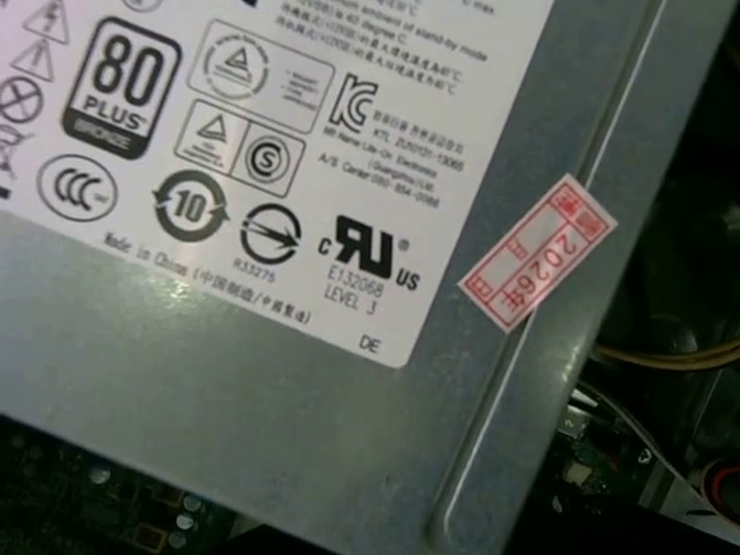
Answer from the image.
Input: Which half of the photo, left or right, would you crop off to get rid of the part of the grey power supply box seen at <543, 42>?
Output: Right
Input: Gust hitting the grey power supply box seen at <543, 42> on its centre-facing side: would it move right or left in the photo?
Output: Right
